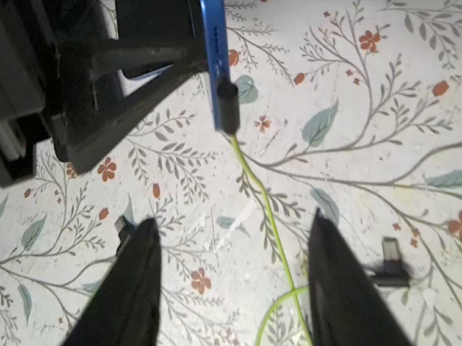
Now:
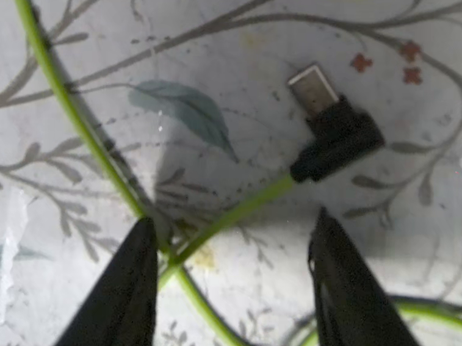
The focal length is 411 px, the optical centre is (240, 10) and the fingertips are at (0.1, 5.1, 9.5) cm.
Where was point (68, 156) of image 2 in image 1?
[278, 199]
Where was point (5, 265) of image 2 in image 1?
[231, 228]
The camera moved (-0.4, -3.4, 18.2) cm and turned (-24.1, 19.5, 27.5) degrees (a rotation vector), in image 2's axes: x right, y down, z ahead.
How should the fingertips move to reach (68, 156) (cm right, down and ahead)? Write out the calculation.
Match in image 1: (278, 199)
Lens distortion: small, but non-square pixels can throw off triangulation
Estimated depth ≈ 9.7 cm
Right of the camera ≈ -4.0 cm
Down from the camera ≈ 3.2 cm
Offset = (right, down, depth) − fingertips = (-4.0, 3.2, 9.7) − (0.1, 5.1, 9.5) = (-4.1, -1.9, 0.2) cm
Between the fingers? maybe
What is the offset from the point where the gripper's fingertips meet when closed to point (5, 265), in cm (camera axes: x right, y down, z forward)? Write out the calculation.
Match in image 1: (231, 228)
Lens distortion: small
Without the rotation = (231, 228) rotated by (24.1, -19.5, -27.5) degrees = (154, 59)
Shift in y = 59 − 265 = -206 px
Pixels from centre = 59 − 10 = 49 px
Depth = (focal length × move down − pixels from centre × move ahead) ÷ shift = (411 × (-3.4) − 49 × 18.2) ÷ (-206) = (-1397.4 − 891.8) ÷ (-206) = -2289.2 ÷ (-206) = 11.1 cm
Right of the camera ≈ -6.3 cm
Down from the camera ≈ 6.4 cm
Offset = (right, down, depth) − fingertips = (-6.3, 6.4, 11.1) − (0.1, 5.1, 9.5) = (-6.4, 1.3, 1.6) cm
Between the fingers? no
